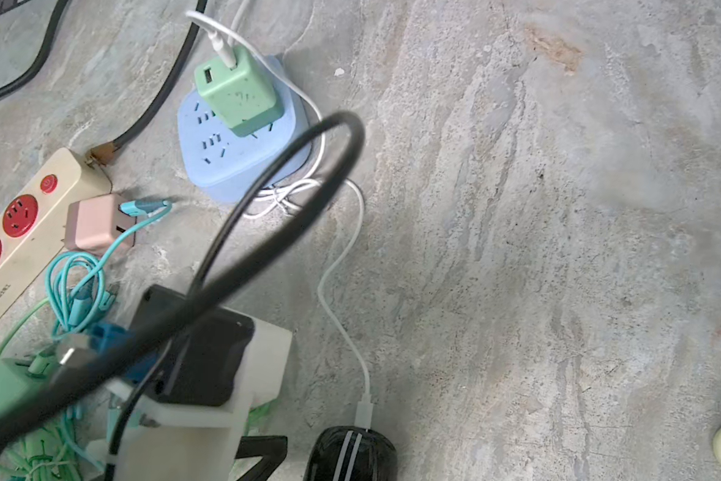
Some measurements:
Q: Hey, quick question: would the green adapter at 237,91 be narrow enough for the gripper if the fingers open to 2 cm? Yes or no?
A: No
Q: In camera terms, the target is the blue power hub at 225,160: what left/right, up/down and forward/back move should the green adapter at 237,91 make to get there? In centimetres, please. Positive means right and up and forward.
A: -2.2, -3.4, +3.2
